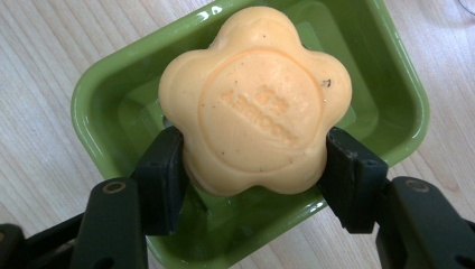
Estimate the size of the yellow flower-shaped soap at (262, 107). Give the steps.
Actual size ≈ 5.6 cm
Edge pixels: (184, 166), (330, 56)
Size in pixels = √((330 - 184)² + (166 - 56)²) = 183 px
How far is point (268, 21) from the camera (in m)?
0.068
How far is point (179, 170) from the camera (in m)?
0.073
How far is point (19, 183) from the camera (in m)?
0.117
